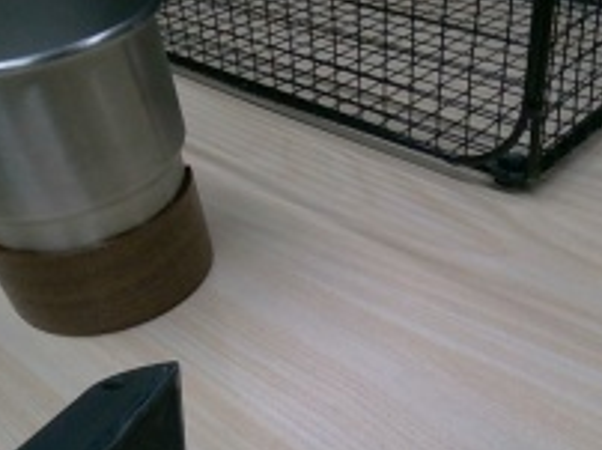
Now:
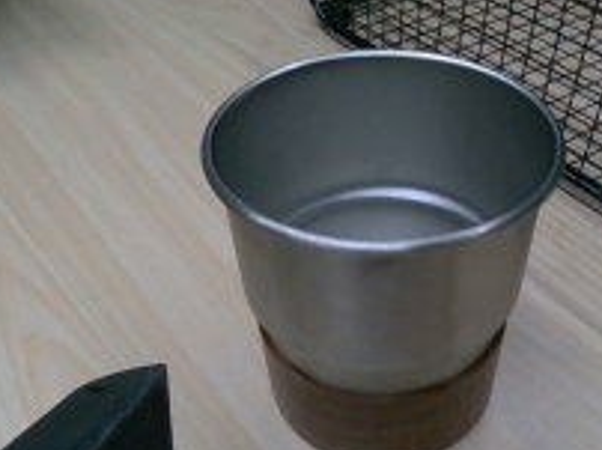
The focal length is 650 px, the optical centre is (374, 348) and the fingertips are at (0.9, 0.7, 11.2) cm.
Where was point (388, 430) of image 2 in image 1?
[92, 287]
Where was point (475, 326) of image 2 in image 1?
[138, 153]
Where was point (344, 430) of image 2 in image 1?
[53, 297]
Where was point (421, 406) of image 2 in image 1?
[117, 254]
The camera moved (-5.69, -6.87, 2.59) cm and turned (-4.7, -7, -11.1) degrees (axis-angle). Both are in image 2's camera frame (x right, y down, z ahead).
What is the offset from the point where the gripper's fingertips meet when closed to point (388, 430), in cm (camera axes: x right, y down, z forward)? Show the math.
In image 1: (92, 287)
Lens distortion: small
Corrected for the turn = (92, 287) rotated by (4.7, 7, 11.1) degrees = (200, 192)
Disparity in y = 192 − 430 = -238 px
Pixels from centre = 192 − 348 = -156 px
Depth = (focal length × move down − pixels from centre × move ahead) / disparity = (650 × (-6.87) − (-156) × 2.59) / (-238) = (-4465.5 − (-404.04)) / (-238) = -4061.46 / (-238) = 17.1 cm
Right of the camera = (x − centre x) × depth / focal length = (388 − 374) × 17.1 / 650 = 0.4 cm
Down from the camera = (y − centre y) × depth / focal length = (430 − 348) × 17.1 / 650 = 2.2 cm
From the fingertips = (right, down, depth) − fingertips = (0.4, 2.2, 17.1) − (0.9, 0.7, 11.2) = (-0.5, 1.5, 5.9) cm
Between the fingers? no
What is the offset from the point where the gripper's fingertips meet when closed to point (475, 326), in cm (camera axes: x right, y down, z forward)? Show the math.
In image 1: (138, 153)
Lens distortion: small
Corrected for the turn = (138, 153) rotated by (4.7, 7, 11.1) degrees = (265, 66)
Disparity in y = 66 − 326 = -260 px
Pixels from centre = 66 − 348 = -282 px
Depth = (focal length × move down − pixels from centre × move ahead) / disparity = (650 × (-6.87) − (-282) × 2.59) / (-260) = (-4465.5 − (-730.38)) / (-260) = -3735.12 / (-260) = 14.4 cm
Right of the camera = (x − centre x) × depth / focal length = (475 − 374) × 14.4 / 650 = 2.2 cm
Down from the camera = (y − centre y) × depth / focal length = (326 − 348) × 14.4 / 650 = -0.5 cm
From the fingertips = (right, down, depth) − fingertips = (2.2, -0.5, 14.4) − (0.9, 0.7, 11.2) = (1.3, -1.2, 3.2) cm
Between the fingers? no
